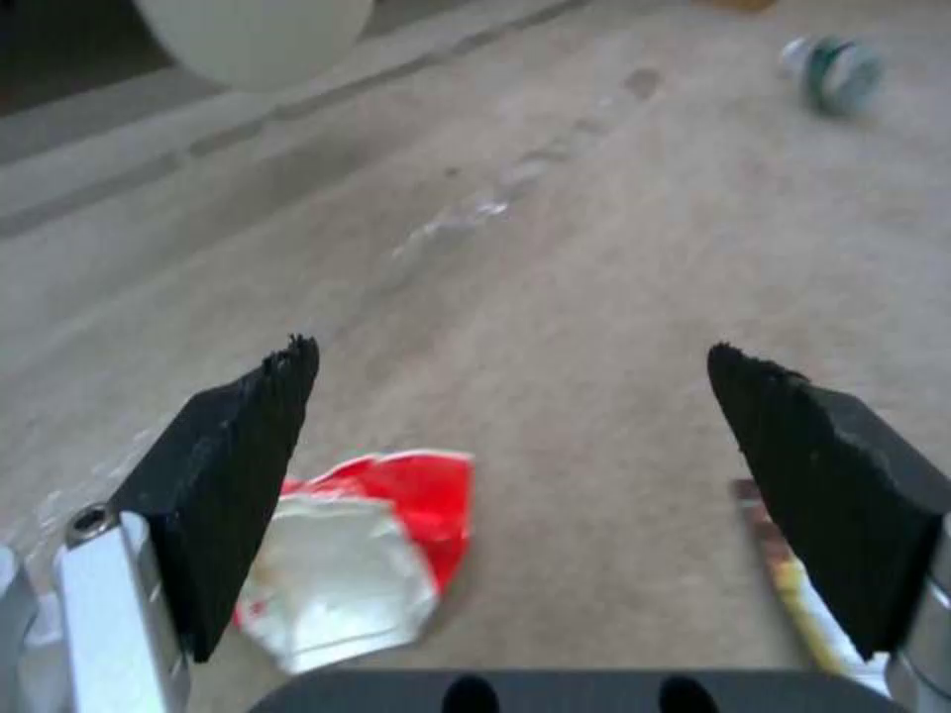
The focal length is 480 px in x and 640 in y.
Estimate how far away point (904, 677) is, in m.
0.074
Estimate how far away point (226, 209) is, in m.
0.524
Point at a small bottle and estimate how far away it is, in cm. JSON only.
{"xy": [837, 70], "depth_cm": 61.2}
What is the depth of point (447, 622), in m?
0.267
